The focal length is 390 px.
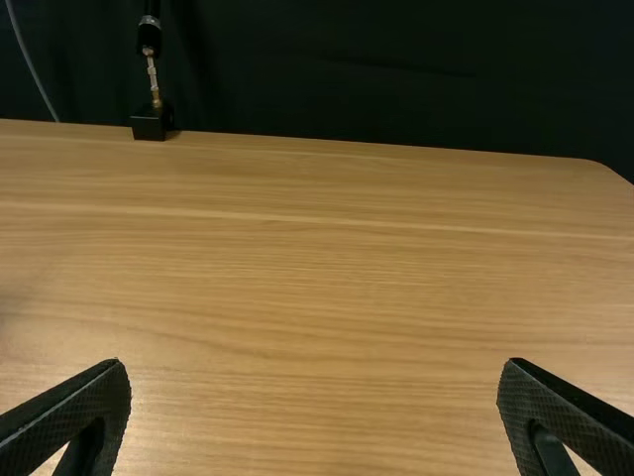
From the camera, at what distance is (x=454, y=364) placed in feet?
0.913

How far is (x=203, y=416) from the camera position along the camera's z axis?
9.25 inches

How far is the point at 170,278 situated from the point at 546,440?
0.997ft

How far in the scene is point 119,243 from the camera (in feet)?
1.199

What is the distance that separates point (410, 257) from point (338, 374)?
0.156m

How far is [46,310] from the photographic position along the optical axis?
294mm

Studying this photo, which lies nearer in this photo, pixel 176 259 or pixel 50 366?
pixel 50 366

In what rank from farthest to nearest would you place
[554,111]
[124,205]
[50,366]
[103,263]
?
[554,111] → [124,205] → [103,263] → [50,366]

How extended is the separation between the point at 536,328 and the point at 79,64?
782 mm

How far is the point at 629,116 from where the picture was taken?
2.109 ft

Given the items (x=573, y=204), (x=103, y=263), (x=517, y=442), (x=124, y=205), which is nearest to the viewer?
(x=517, y=442)

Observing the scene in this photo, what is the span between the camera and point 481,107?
653mm

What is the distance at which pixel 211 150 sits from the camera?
0.548m

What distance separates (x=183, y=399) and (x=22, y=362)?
11.6 centimetres

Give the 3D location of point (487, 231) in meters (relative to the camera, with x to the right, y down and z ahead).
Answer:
(0.196, -0.009, 0.425)

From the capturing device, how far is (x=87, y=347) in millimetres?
269

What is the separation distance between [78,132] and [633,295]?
71.9 cm

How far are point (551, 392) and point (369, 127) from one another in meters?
0.658

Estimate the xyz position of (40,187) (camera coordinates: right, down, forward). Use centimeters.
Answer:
(-31.1, -6.0, 43.7)

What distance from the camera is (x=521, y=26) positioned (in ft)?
1.915

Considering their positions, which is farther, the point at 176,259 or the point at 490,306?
the point at 176,259

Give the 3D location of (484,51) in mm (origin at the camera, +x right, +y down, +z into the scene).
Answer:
(277, -301, 606)

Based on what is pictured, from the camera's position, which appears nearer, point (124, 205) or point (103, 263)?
point (103, 263)
